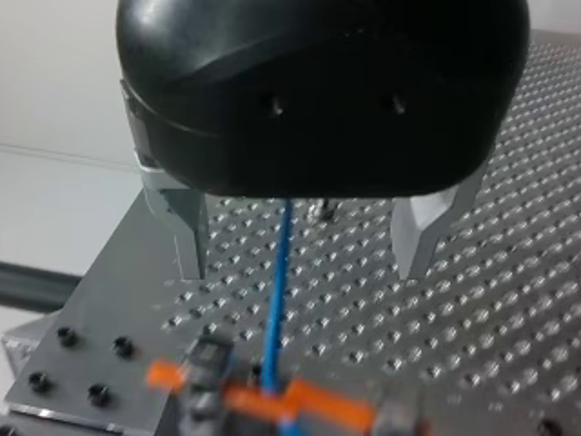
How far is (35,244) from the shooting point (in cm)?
137.4

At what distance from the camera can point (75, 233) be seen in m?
1.42

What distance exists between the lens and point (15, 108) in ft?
5.21

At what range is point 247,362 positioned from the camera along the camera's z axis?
28.1cm

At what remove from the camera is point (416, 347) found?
30.6cm

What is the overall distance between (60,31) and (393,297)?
1.39 meters

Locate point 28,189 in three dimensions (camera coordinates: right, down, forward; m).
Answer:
(-0.749, -0.081, 1.544)

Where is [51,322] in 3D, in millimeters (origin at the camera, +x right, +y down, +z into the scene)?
(-138, 61, 312)

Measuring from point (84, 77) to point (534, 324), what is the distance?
143.9cm

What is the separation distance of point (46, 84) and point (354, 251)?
142.6cm

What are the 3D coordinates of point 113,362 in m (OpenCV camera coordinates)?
(-0.090, 0.074, 0.276)

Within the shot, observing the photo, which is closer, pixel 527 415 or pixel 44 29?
pixel 527 415

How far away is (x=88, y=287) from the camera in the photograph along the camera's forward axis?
1.038ft

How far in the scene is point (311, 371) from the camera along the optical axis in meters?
0.28

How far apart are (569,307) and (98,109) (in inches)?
57.19

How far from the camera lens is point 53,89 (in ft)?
5.04

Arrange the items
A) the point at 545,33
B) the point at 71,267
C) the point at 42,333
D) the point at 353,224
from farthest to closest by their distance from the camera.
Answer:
the point at 71,267 > the point at 545,33 > the point at 353,224 > the point at 42,333

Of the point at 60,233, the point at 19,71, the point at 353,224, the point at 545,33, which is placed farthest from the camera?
the point at 19,71

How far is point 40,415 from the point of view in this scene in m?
0.25

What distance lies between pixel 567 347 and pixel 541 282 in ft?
0.19

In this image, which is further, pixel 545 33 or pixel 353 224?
pixel 545 33

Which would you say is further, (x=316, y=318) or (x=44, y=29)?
(x=44, y=29)

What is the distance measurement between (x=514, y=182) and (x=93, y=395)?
36.0 cm
